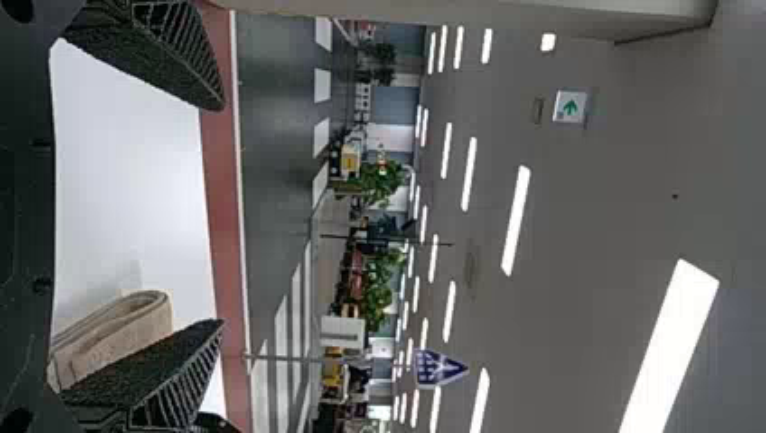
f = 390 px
The length of the blue pedestrian sign at [439, 370] is about 0.49m.
